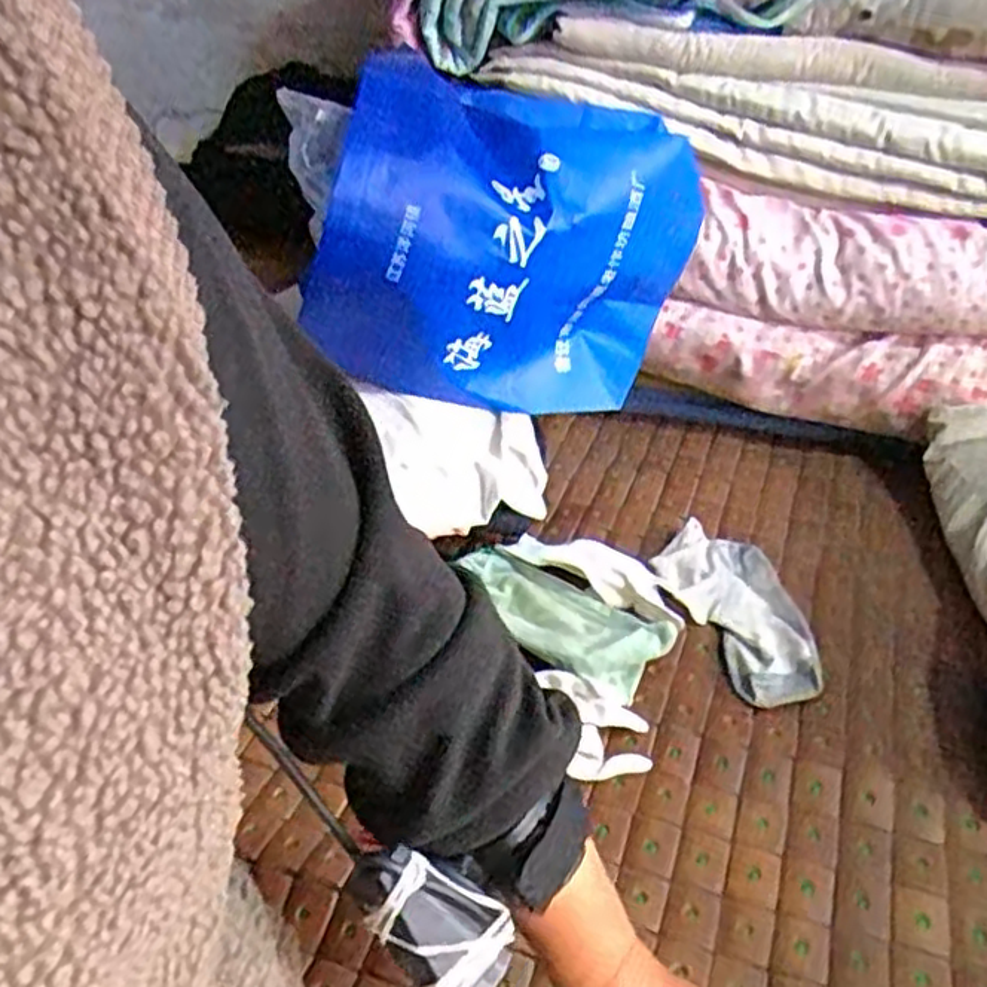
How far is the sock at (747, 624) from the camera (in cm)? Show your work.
Opposite edges: (683, 525), (809, 700)
True size ~ 17.9 cm
Size in pixels = sqrt((809 - 683)**2 + (700 - 525)**2) = 216 px
Focal length ~ 880 px
Depth = focal length * true size / size in pixels = 880 * 17.9 / 216 = 72.9 cm
